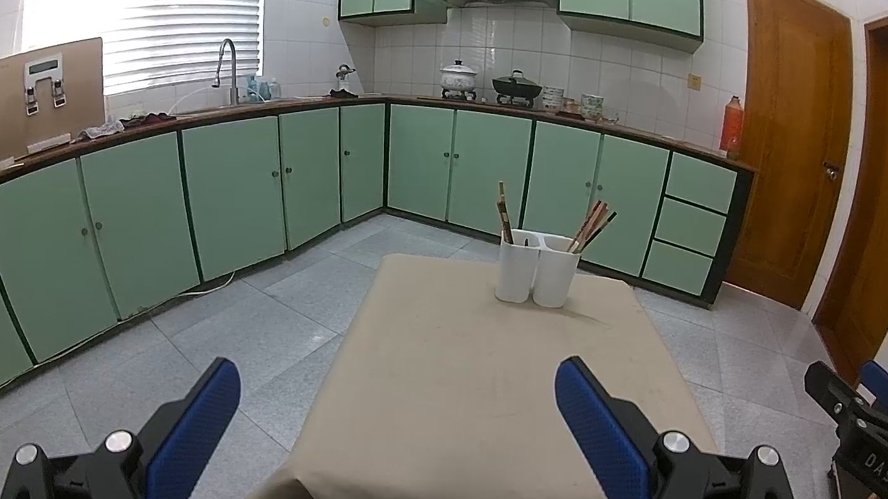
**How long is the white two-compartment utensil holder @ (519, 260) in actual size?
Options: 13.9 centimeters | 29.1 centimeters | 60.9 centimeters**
13.9 centimeters

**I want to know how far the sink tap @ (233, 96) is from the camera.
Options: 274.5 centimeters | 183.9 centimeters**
183.9 centimeters

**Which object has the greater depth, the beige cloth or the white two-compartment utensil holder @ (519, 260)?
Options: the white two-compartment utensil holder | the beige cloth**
the white two-compartment utensil holder

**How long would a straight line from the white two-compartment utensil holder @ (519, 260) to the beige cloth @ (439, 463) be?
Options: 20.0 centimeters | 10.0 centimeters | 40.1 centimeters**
40.1 centimeters

